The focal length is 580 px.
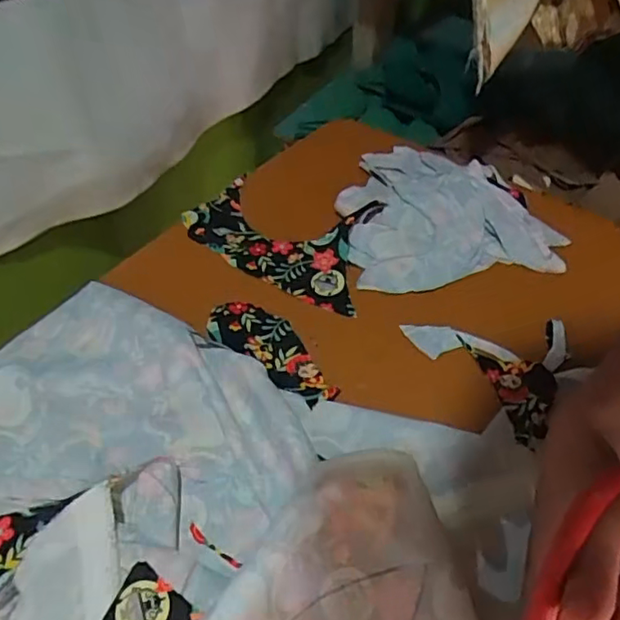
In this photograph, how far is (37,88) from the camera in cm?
51.7

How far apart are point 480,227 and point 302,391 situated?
227mm

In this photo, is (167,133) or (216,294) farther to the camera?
(167,133)

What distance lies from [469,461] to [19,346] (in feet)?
1.080

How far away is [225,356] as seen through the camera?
1.263ft

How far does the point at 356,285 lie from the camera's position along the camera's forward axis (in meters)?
0.477

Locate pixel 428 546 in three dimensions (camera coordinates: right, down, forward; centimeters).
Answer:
(6.0, 12.0, 29.1)

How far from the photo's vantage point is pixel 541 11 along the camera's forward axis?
50.9 cm

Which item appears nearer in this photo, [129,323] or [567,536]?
[567,536]

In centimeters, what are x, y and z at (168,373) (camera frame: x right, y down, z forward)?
(-9.4, 4.2, 38.4)

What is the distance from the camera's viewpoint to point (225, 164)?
31.17 inches

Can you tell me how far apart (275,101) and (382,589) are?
0.707 m

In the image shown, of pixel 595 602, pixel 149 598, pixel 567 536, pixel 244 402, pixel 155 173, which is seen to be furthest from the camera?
pixel 155 173

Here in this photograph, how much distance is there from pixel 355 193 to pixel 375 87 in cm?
35.3

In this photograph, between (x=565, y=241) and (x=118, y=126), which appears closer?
(x=565, y=241)

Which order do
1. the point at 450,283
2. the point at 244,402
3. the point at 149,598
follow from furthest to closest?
the point at 450,283
the point at 244,402
the point at 149,598

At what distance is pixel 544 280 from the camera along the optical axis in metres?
0.489

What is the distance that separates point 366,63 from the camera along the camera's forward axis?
814 mm

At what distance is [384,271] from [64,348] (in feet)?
0.844

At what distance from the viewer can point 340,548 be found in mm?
301

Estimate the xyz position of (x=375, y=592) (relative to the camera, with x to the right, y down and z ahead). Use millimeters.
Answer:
(33, 143, 291)

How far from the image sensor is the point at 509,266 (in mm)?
492

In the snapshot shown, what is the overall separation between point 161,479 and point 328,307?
7.32 inches
